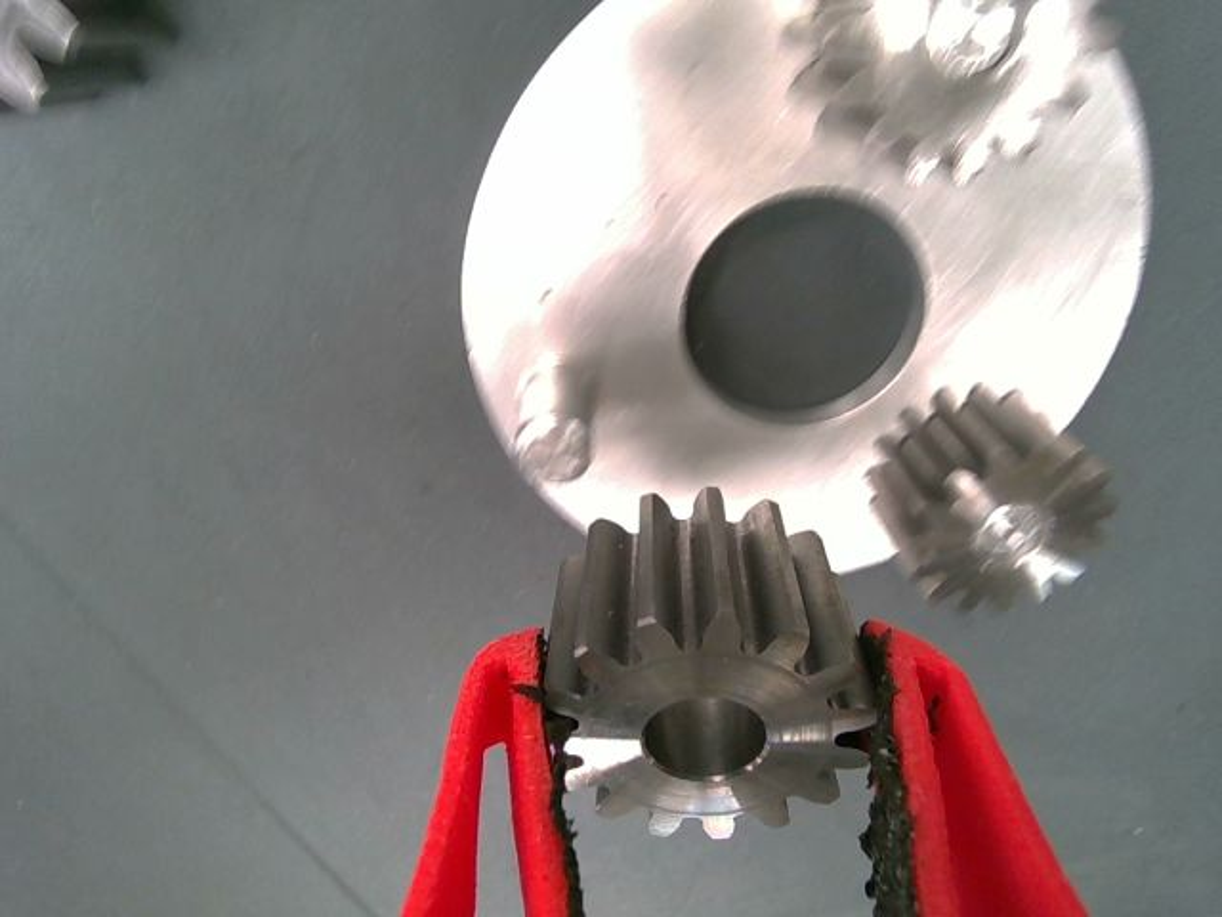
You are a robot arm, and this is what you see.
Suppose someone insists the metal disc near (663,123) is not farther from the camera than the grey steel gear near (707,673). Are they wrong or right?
wrong

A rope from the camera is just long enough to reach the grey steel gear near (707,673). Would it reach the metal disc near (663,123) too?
no

